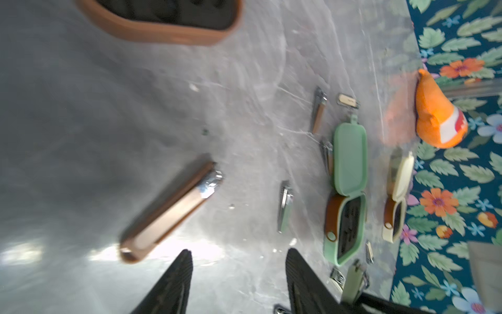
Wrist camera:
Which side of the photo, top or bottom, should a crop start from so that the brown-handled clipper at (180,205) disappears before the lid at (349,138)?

Bottom

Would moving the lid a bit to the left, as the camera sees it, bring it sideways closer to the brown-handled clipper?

Yes

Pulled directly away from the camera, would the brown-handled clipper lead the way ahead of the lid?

No

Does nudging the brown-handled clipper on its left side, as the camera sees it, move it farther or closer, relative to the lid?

Closer

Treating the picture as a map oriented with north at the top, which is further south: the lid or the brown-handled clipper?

The brown-handled clipper

